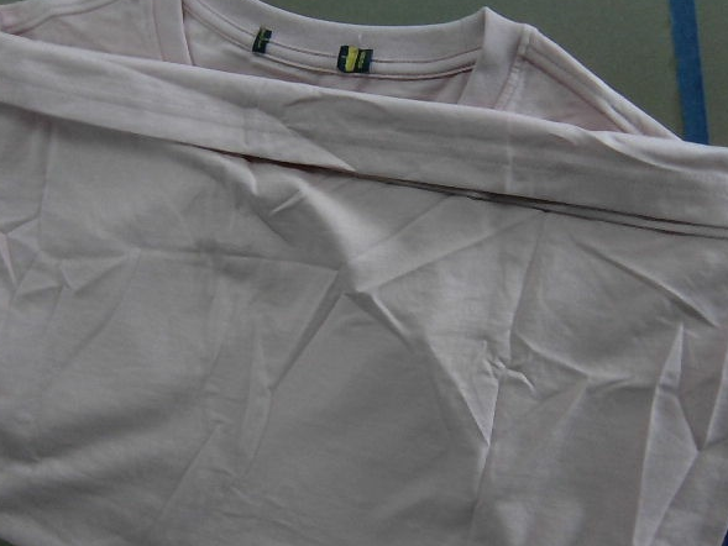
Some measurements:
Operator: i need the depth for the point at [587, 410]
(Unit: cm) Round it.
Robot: 27 centimeters
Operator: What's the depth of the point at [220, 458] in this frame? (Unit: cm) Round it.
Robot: 31 centimeters
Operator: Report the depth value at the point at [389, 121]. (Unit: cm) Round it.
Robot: 28 centimeters
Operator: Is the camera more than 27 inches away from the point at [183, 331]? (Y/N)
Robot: N
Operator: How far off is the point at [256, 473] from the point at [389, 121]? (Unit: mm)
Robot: 198 millimeters
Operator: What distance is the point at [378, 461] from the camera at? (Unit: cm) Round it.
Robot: 29 centimeters
